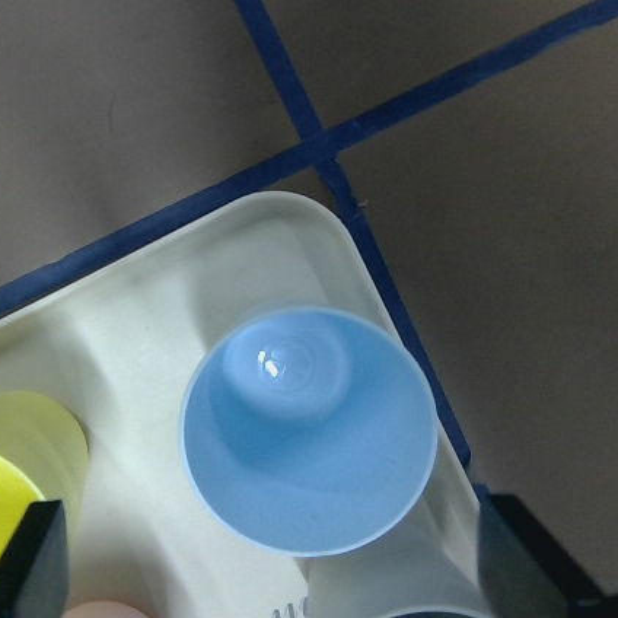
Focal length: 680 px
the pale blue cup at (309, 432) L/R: right
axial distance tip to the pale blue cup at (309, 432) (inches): 4
